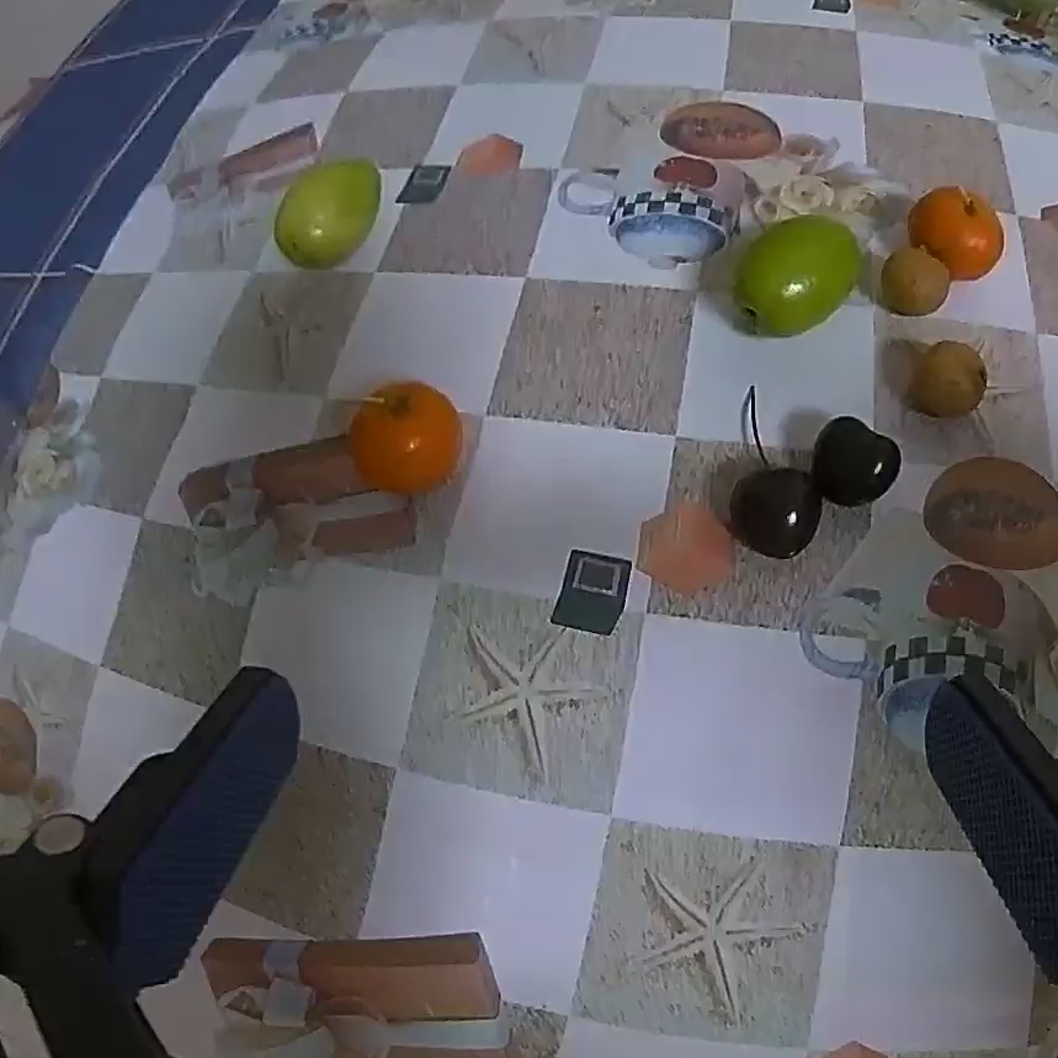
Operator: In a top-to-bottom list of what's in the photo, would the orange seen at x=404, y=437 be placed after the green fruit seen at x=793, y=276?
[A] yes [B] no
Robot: A
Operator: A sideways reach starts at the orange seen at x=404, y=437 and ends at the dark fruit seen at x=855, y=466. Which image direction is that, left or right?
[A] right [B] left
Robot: A
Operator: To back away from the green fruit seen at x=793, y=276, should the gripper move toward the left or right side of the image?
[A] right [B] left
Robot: B
